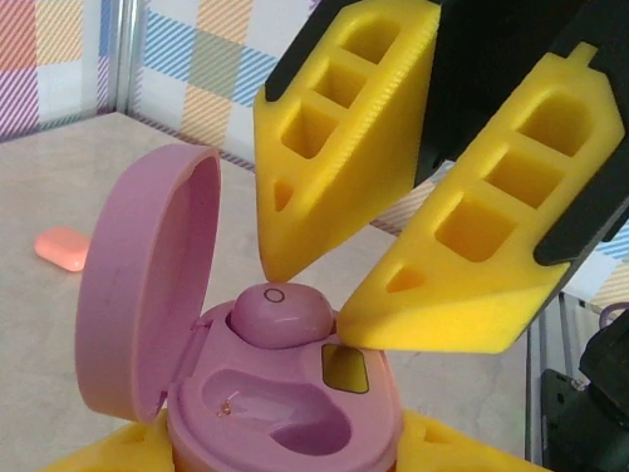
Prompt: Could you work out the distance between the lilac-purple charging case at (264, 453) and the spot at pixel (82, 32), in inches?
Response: 32.6in.

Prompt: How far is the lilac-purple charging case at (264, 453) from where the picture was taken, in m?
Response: 0.065m.

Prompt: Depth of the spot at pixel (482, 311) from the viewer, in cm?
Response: 8.6cm.

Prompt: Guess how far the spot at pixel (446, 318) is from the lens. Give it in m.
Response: 0.087m.

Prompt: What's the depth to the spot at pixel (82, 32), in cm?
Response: 73.7cm.

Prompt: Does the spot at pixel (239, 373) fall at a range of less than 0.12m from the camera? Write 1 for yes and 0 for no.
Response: 1

